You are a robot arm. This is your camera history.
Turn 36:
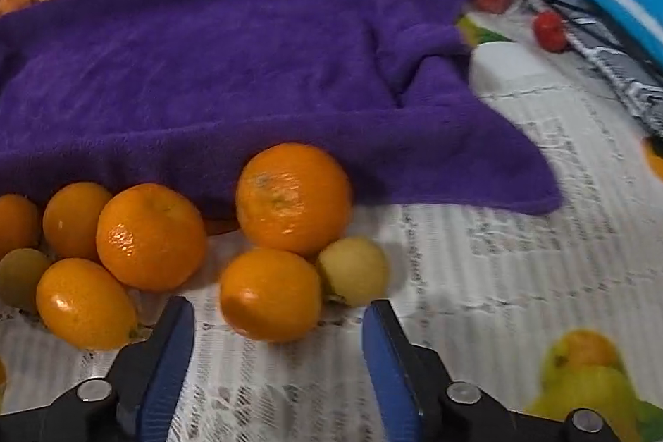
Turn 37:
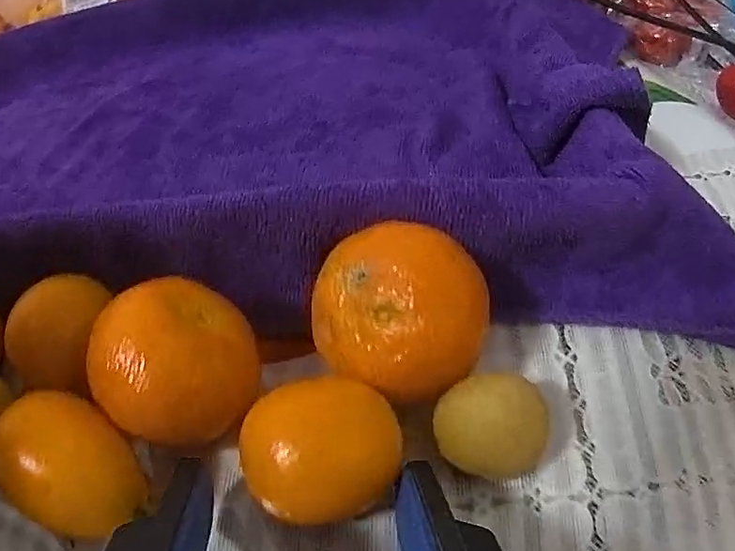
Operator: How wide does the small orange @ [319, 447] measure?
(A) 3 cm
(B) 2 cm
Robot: A
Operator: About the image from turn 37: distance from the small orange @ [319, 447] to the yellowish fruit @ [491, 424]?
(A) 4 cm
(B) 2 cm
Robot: A
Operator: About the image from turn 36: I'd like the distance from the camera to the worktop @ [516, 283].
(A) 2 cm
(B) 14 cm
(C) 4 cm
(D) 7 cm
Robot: B
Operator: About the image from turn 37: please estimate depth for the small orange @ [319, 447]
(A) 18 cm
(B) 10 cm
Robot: B
